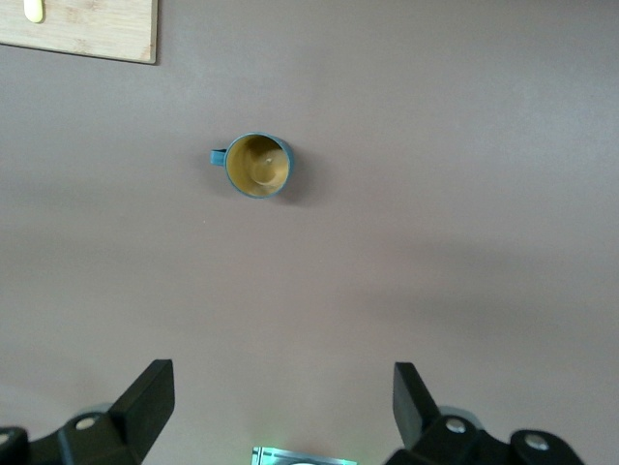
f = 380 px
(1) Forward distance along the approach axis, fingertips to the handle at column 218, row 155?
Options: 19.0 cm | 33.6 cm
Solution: 33.6 cm
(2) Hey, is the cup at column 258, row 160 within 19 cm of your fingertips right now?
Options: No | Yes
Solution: No
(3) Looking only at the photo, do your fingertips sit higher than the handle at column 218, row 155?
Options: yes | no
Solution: no
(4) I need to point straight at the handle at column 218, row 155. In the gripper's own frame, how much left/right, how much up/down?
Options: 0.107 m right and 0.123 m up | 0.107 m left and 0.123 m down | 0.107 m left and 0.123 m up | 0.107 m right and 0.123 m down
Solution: 0.107 m left and 0.123 m up
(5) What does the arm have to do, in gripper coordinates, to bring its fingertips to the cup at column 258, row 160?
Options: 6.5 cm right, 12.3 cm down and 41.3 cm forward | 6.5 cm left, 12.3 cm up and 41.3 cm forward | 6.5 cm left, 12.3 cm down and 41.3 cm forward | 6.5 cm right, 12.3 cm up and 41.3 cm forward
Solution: 6.5 cm left, 12.3 cm up and 41.3 cm forward
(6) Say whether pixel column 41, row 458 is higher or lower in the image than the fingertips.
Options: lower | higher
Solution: lower
